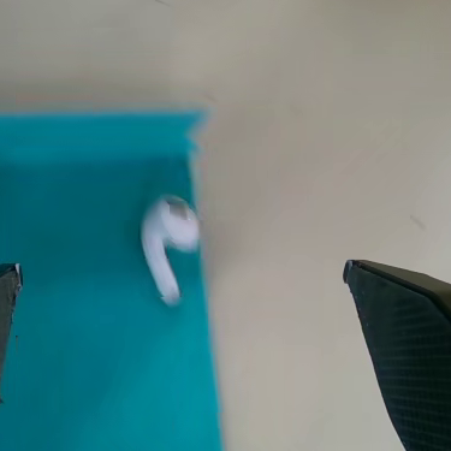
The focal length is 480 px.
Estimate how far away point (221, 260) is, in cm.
16.0
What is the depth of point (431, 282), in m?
0.081
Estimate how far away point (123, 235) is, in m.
0.157
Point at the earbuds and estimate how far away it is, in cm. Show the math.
Pixel: (166, 239)
Endpoints: (170, 196), (170, 304)
Span in pixels = 304 − 196 = 108 px
Physical span ≈ 3.4 cm
Distance from the camera = focal length × physical span ÷ span in pixels = 480 × 3.4 ÷ 108 = 15.1 cm
